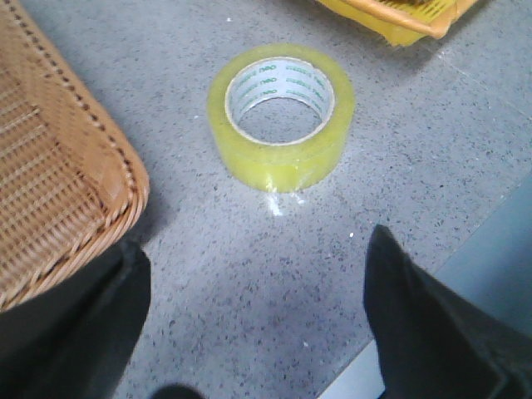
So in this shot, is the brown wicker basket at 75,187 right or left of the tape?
left

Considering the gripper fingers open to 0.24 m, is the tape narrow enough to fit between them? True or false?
True.

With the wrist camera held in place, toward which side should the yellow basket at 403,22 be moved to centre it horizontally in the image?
left

